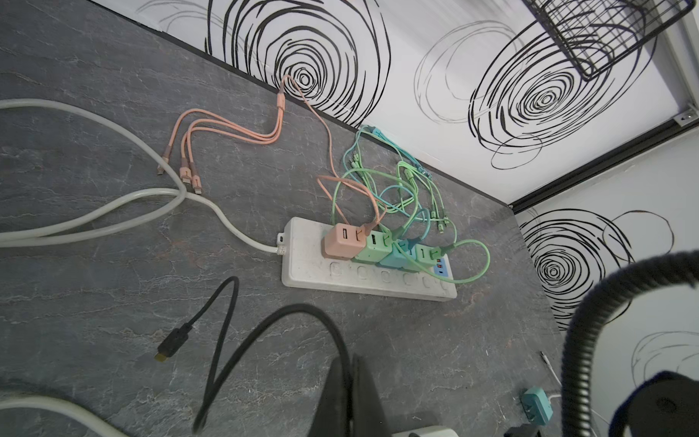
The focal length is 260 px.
The front-to-back separation from the surface at <519, 101> back to the surface at <547, 197> is 24.0 centimetres.
Seen from the camera, the surface at <542, 309> lies at a depth of 64.3 centimetres.
From where the picture was taken, the surface at <319, 119> is about 48.5 centimetres away.
As for the surface at <547, 69> and the surface at <72, 194>, the farther away is the surface at <547, 69>.
Measured in 3D, the distance from the surface at <540, 227> to the surface at <547, 69> is 47.2 centimetres.
The Euclidean distance from the surface at <319, 119> to the surface at <542, 309> measures 68.6 centimetres.
Judging by eye, the surface at <540, 227> is 79.6 centimetres from the camera.
